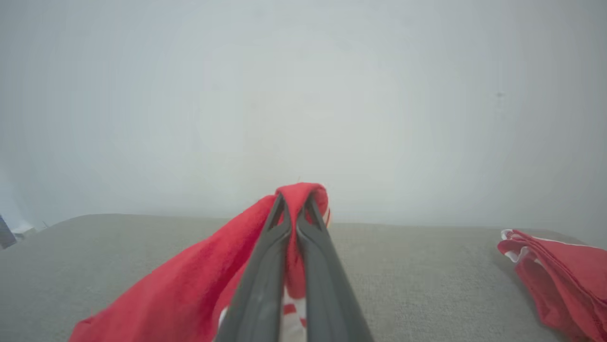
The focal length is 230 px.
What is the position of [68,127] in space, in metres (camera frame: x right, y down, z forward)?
(-0.681, -0.174, 0.639)

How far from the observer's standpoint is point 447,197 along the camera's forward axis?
50.6 cm

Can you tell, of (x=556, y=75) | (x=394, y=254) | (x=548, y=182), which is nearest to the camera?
(x=394, y=254)

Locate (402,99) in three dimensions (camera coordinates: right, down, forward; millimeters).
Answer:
(196, -176, 461)

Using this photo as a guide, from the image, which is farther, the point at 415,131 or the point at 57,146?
the point at 57,146

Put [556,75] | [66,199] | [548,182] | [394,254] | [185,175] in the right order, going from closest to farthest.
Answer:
[394,254] < [556,75] < [548,182] < [185,175] < [66,199]

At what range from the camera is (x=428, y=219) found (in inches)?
20.87

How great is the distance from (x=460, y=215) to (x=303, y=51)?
19.28 inches

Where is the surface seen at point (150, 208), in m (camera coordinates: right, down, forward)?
(-0.457, 0.060, 0.678)

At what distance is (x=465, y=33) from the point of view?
402mm

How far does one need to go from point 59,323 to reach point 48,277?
0.398ft

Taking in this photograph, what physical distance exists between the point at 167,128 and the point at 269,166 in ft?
0.923

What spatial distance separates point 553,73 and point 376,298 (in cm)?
51.2

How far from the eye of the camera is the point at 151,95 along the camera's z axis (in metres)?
0.562

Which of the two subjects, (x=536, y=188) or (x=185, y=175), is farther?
(x=185, y=175)

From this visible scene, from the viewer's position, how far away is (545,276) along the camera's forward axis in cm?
22.4

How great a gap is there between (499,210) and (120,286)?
2.290ft

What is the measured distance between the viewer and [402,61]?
0.438 m

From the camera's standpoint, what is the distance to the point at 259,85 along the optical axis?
0.505 metres

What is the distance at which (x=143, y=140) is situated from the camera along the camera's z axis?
23.94 inches

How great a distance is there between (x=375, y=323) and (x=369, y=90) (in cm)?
41.3

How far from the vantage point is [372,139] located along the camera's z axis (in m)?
0.498

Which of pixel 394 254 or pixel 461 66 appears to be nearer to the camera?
pixel 394 254
